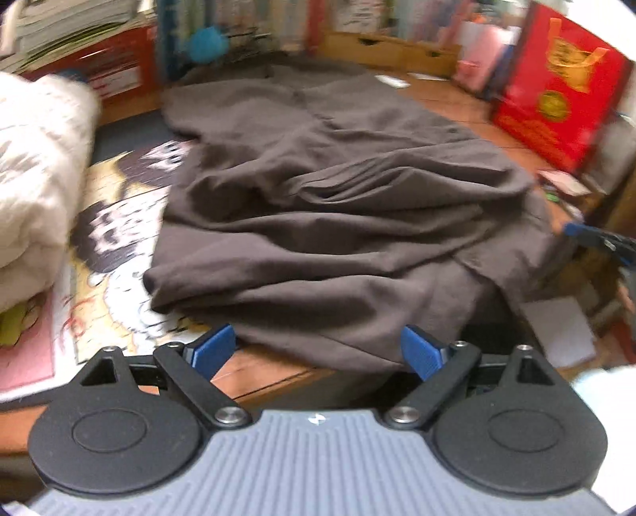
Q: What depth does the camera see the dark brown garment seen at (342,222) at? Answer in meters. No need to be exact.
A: 0.21 m
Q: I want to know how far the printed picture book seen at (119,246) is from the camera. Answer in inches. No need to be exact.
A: 8 in
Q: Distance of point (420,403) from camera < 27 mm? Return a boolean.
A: false
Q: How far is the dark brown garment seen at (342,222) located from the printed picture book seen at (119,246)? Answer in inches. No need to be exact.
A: 7 in
